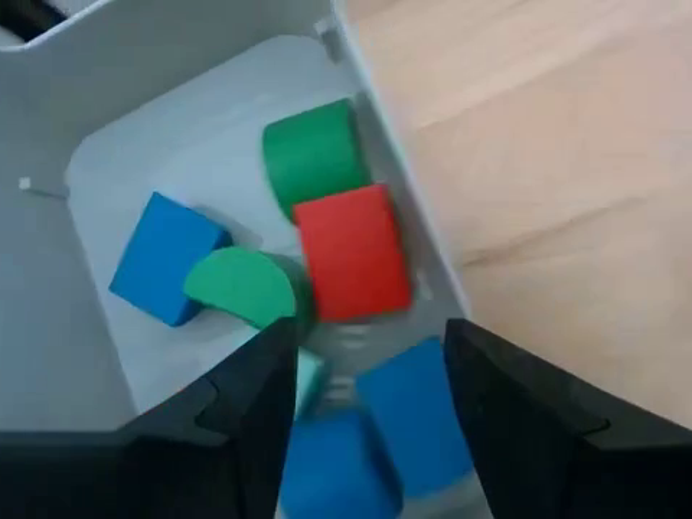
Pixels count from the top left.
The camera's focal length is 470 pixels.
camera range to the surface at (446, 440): 13 centimeters
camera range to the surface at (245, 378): 7 centimeters
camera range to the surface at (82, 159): 18 centimeters
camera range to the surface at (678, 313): 15 centimeters
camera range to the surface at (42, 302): 15 centimeters
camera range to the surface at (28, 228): 16 centimeters
